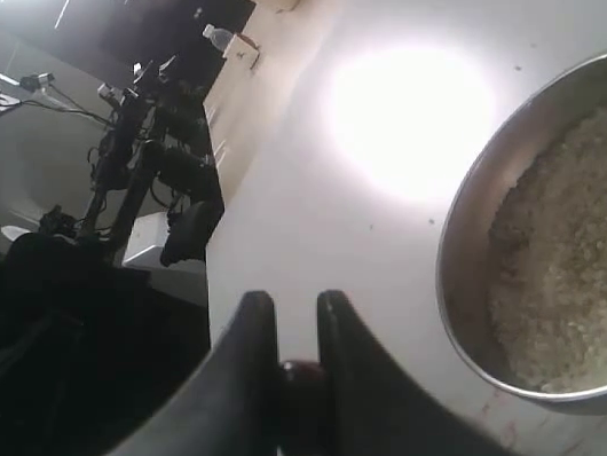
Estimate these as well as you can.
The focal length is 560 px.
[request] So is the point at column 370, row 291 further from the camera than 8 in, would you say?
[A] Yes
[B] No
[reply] [A] Yes
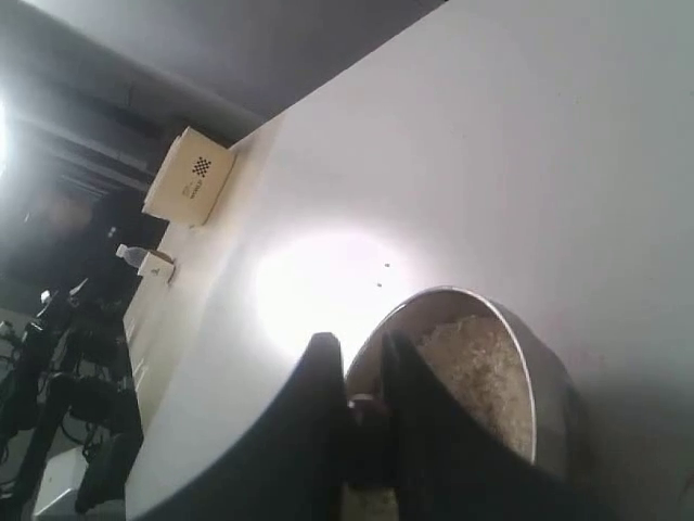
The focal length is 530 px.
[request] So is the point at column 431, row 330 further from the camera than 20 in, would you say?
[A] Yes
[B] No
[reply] [B] No
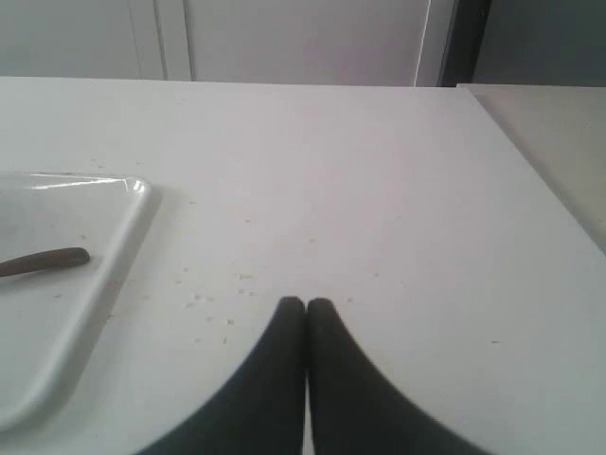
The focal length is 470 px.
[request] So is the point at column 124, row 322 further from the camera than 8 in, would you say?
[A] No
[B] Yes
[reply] [B] Yes
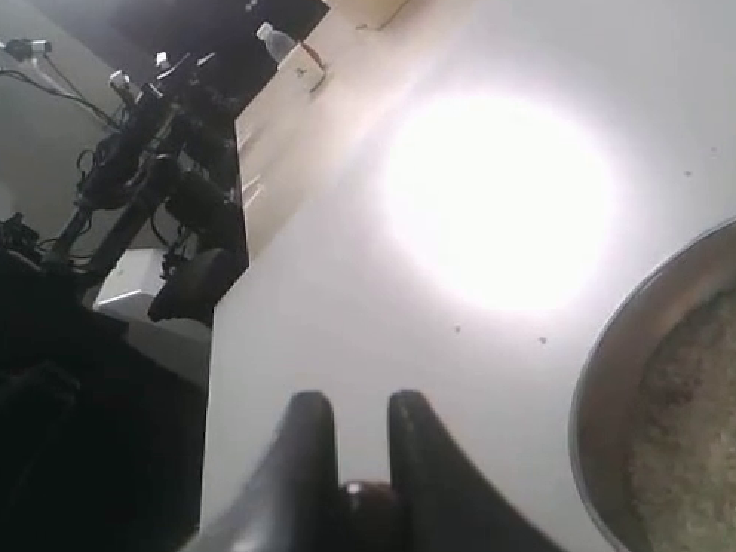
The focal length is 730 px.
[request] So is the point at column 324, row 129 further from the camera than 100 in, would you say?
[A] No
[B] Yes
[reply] [A] No
